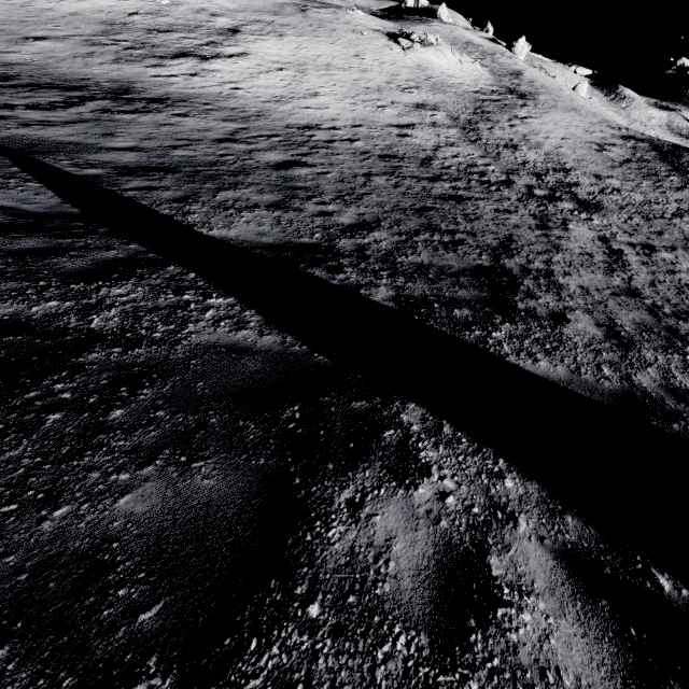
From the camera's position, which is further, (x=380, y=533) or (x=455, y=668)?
(x=380, y=533)

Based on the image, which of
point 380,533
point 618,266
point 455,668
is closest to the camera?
point 455,668

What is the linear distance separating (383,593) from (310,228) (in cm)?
726

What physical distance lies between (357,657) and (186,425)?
1.74 metres

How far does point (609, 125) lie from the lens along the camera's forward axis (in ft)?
106

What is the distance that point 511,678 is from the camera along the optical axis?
63.9 inches

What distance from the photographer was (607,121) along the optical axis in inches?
1340

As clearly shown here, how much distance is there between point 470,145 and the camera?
20.0 meters

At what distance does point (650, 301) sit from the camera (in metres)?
8.52

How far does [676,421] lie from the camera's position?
437 centimetres

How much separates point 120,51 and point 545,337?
88.2 feet

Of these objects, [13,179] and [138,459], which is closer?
[138,459]

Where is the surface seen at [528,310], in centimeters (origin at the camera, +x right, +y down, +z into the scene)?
(339, -63, 636)

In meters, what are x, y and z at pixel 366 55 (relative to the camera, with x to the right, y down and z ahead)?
(1.85, -24.20, 28.84)

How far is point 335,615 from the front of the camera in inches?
64.5

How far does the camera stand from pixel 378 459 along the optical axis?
8.55 ft

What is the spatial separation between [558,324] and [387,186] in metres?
8.28

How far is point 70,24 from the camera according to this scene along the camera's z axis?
2105 cm

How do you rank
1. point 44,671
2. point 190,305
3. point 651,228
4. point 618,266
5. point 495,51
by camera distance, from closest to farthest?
1. point 44,671
2. point 190,305
3. point 618,266
4. point 651,228
5. point 495,51

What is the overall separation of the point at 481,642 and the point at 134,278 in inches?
190

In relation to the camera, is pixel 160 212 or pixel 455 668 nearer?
pixel 455 668

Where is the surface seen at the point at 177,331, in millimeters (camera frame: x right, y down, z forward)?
(-1781, -143, 3666)

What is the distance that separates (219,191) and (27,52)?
19.0 meters
